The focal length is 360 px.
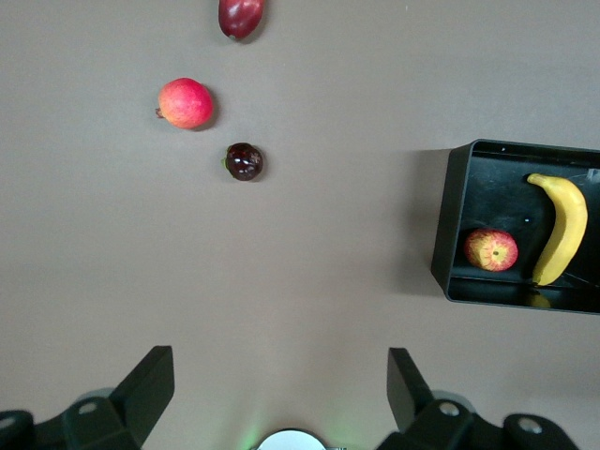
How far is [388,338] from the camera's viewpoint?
66.9 centimetres

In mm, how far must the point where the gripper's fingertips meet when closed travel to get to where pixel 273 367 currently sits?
559

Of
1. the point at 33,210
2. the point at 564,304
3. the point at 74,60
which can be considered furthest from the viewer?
the point at 33,210

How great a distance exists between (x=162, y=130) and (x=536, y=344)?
2.523ft

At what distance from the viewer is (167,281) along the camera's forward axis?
0.660 meters

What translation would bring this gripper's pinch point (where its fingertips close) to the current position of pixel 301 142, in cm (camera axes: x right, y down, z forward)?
(0.8, -20.6, 44.3)

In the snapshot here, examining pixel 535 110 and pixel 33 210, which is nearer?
pixel 535 110

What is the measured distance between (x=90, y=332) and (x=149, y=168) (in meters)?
0.336

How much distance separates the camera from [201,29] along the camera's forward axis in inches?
22.79

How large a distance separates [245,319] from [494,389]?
489 mm

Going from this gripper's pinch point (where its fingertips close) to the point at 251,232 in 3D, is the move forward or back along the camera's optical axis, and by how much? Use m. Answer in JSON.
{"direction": "forward", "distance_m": 0.473}

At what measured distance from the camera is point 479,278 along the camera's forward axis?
2.106 feet

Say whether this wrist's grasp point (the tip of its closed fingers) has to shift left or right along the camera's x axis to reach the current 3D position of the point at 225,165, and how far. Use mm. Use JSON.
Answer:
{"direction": "left", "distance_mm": 121}

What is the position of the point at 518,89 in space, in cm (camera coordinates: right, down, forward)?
(35.0, -22.6, 58.3)

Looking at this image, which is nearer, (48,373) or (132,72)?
(132,72)

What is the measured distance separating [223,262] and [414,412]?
56.4cm

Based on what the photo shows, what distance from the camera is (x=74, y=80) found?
59.8cm

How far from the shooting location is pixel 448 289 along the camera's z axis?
0.586 m

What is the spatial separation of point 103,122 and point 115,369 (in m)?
0.461

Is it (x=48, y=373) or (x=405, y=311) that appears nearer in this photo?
(x=405, y=311)

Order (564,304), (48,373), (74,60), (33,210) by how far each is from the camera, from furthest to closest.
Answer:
(48,373) > (33,210) > (74,60) > (564,304)

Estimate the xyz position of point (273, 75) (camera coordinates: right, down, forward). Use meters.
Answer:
(-0.048, -0.250, 0.588)

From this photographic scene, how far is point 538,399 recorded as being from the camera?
2.240ft

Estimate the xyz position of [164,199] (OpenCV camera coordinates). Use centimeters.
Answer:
(-24.1, -5.2, 63.1)

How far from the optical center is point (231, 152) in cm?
56.9

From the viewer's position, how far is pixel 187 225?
63.9cm

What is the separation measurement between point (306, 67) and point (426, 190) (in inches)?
11.20
